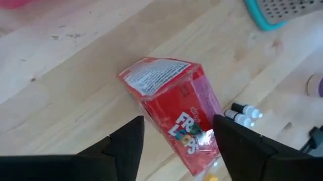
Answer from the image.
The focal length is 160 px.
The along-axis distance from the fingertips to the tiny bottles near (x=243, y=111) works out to 126 mm.
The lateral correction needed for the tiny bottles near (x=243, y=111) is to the right.
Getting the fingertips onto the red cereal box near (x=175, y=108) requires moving 3 mm left, 15 mm up and 13 mm back.
